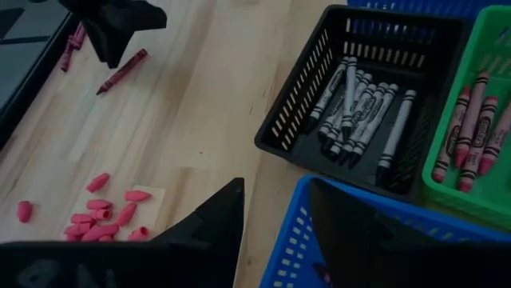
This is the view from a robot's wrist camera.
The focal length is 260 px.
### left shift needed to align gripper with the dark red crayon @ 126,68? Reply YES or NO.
YES

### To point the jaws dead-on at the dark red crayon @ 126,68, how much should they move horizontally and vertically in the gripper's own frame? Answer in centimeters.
Left: 19.6 centimeters, then up: 3.5 centimeters

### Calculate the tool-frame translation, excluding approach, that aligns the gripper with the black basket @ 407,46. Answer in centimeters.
Right: 12.3 centimeters, then up: 6.1 centimeters

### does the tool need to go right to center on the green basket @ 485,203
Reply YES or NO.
YES

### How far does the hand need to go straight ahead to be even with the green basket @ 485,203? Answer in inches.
0.8 inches

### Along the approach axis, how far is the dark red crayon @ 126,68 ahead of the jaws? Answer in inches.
11.1 inches

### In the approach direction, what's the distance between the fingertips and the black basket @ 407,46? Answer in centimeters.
14.9 centimeters

